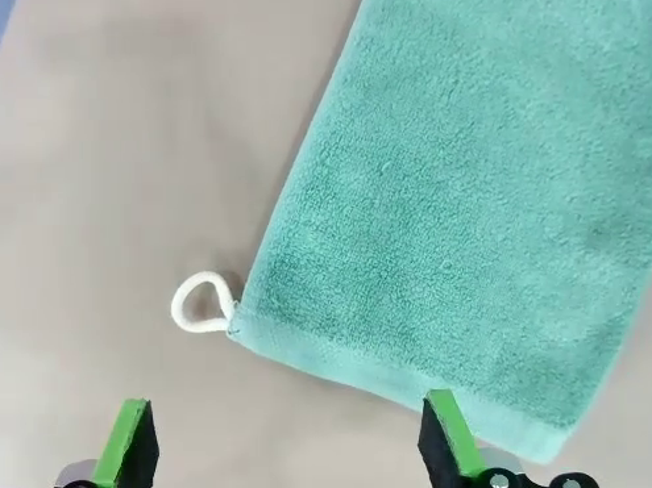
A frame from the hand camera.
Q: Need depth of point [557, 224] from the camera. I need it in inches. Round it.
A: 8 inches
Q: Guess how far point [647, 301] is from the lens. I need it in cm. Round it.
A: 21 centimetres
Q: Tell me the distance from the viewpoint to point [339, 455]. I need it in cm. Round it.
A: 22 centimetres
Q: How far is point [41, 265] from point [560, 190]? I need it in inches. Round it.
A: 10 inches
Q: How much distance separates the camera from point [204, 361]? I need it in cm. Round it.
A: 21 centimetres
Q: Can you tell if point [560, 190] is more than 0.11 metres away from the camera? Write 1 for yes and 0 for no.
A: 1
